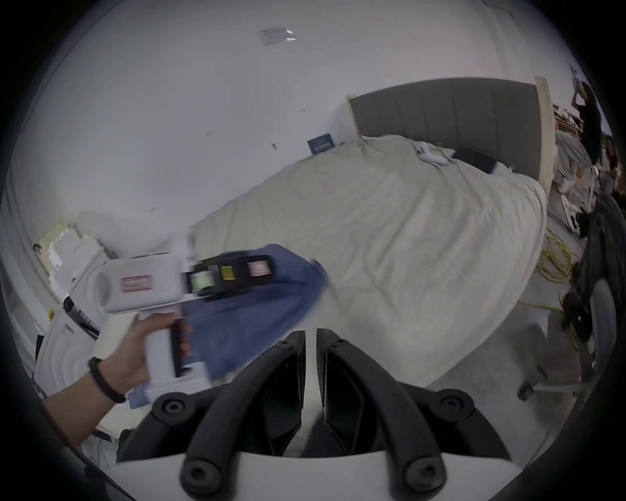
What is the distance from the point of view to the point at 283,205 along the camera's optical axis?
0.64 meters

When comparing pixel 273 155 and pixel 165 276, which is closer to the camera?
pixel 165 276

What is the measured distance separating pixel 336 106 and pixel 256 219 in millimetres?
1055

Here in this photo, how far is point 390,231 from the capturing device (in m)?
0.36

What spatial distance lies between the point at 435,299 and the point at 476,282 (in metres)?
0.08

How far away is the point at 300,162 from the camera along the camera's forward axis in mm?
1078

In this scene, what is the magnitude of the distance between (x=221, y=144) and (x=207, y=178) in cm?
24.5

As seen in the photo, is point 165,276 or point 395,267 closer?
point 165,276

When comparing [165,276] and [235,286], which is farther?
[235,286]

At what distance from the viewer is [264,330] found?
0.29 m

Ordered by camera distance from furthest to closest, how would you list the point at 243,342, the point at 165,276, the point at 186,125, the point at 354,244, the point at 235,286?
1. the point at 186,125
2. the point at 354,244
3. the point at 243,342
4. the point at 235,286
5. the point at 165,276

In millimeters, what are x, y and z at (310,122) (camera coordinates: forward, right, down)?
(1073, -16, -876)

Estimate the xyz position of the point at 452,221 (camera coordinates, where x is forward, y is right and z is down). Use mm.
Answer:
(311, 288, -61)

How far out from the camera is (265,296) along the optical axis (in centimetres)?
34.0

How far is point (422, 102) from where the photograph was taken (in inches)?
20.18

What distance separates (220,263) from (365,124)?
1.18 meters

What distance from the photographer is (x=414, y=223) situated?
351 mm

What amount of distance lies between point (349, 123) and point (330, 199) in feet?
3.27

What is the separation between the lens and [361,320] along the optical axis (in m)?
0.25

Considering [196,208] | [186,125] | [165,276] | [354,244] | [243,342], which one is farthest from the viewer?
[196,208]

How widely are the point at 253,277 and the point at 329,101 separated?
134.5 cm

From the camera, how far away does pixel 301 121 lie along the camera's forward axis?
1050 millimetres

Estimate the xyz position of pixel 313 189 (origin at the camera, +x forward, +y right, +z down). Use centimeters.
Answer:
(65.5, 0.2, -22.5)
